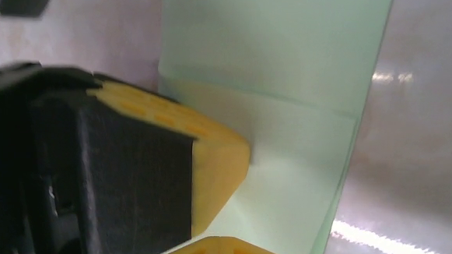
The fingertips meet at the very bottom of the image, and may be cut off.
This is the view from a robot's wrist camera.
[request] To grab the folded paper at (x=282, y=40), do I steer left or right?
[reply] right
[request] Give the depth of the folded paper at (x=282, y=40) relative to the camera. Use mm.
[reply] 113
